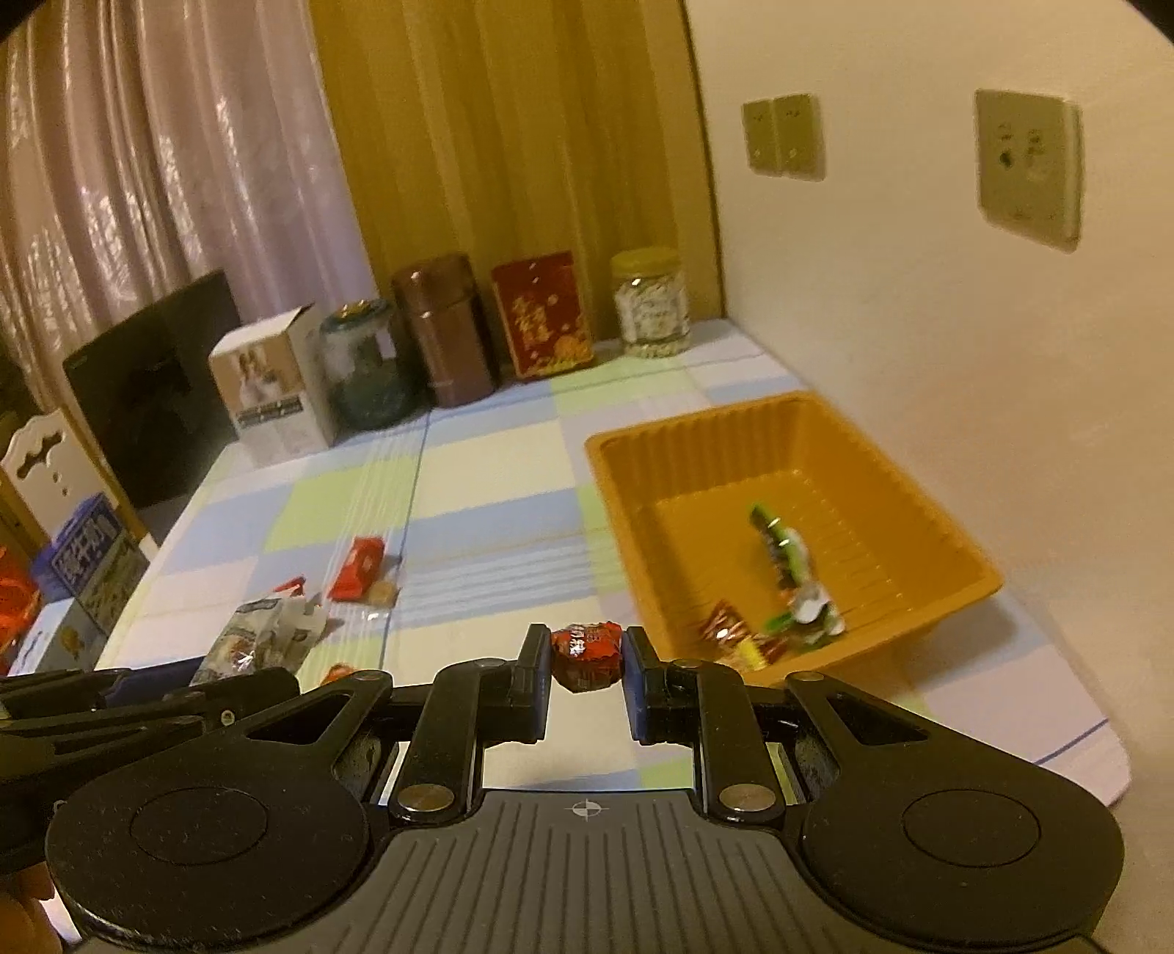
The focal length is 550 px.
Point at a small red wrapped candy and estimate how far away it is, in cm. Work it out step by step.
Pixel: (587, 652)
Edge pixels: (586, 623), (588, 691)
Span in the image = √((588 - 586)² + (691 - 623)²) = 68 px
Actual span ≈ 1.7 cm
Depth = focal length · actual span / span in the image = 550 · 1.7 / 68 = 13.8 cm
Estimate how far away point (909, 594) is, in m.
0.327
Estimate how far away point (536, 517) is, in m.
0.492
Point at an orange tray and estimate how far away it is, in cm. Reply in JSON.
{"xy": [916, 500], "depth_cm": 31.9}
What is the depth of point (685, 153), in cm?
64.9
